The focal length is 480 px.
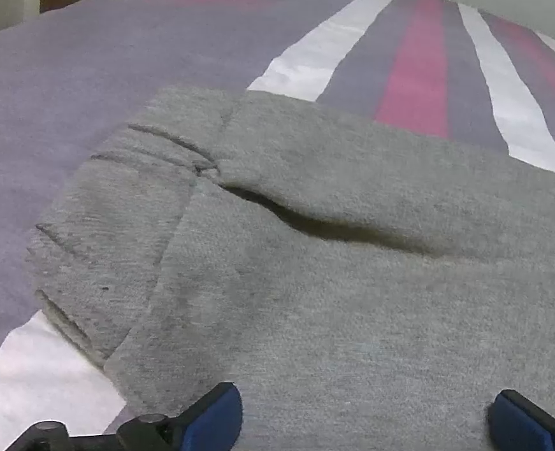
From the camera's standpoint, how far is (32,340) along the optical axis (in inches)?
6.18

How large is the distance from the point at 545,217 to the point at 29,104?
320mm

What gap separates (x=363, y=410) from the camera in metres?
0.136

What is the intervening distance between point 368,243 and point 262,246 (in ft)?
0.161

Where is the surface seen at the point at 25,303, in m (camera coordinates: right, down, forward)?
(-0.102, 0.027, 0.169)

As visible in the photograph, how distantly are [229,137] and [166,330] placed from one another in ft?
0.312

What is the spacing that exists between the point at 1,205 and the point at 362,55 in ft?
1.141

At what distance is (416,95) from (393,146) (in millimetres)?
157

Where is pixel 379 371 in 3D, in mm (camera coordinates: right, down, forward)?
(33, 47, 148)

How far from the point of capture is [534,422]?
98 mm

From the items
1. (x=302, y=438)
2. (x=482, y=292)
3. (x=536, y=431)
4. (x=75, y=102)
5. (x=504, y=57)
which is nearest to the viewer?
(x=536, y=431)

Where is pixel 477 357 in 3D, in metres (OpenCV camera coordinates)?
(0.068, 0.045, 0.149)

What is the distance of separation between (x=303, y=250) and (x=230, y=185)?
39mm

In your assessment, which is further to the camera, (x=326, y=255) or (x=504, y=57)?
(x=504, y=57)

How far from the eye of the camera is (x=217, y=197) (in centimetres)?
18.4

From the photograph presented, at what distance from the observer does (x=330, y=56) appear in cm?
41.6

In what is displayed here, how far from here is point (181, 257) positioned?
0.162 metres

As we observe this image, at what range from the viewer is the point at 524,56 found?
0.599 m

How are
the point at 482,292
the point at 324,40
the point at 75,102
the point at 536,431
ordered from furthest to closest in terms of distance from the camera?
the point at 324,40
the point at 75,102
the point at 482,292
the point at 536,431

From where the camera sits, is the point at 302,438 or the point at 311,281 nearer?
the point at 302,438

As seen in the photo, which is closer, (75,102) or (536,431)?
(536,431)

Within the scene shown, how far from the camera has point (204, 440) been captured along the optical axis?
10.7cm

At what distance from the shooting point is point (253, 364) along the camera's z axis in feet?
0.497
